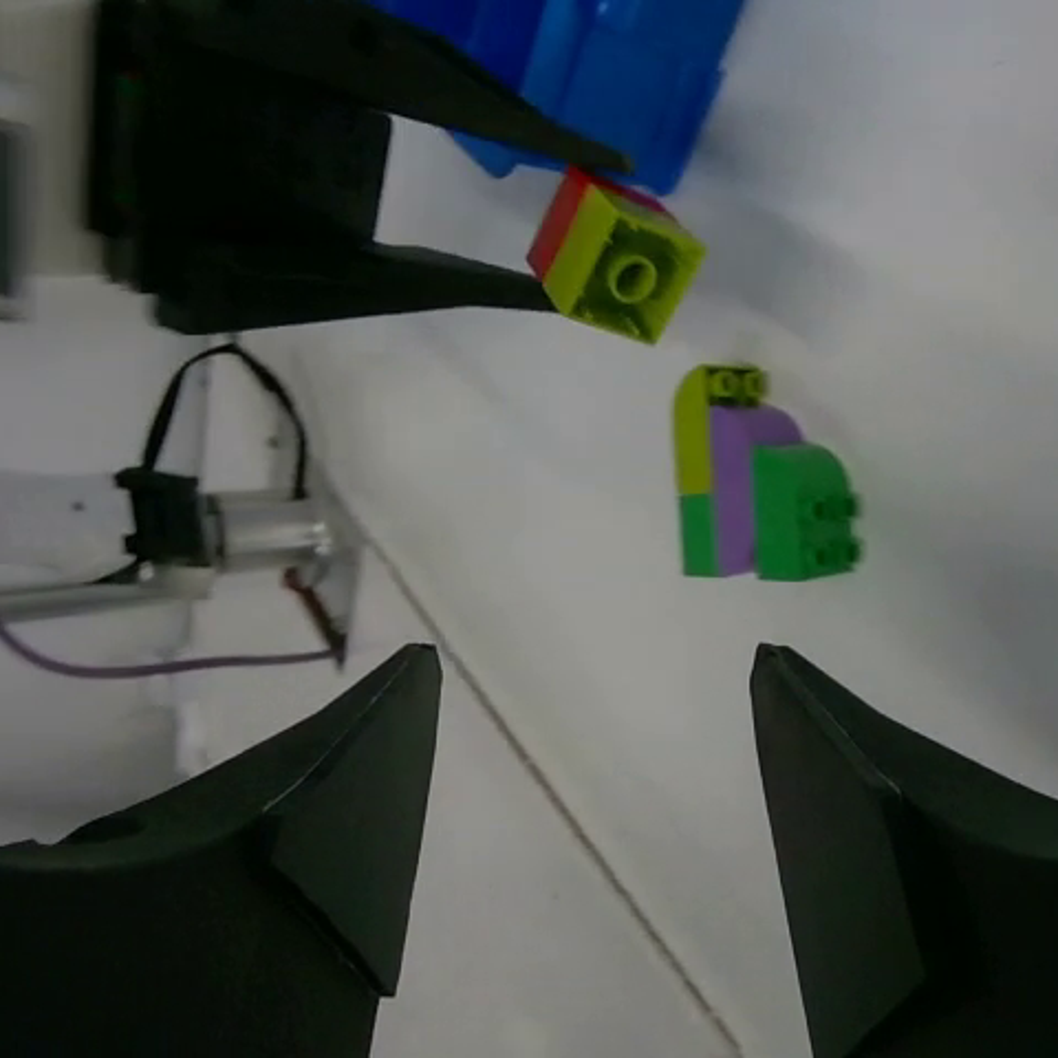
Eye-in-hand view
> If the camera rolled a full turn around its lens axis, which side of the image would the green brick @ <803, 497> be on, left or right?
right
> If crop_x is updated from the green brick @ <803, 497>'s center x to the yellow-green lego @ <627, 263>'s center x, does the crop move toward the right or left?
left
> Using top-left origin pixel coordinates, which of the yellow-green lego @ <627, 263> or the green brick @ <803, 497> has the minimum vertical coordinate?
the yellow-green lego
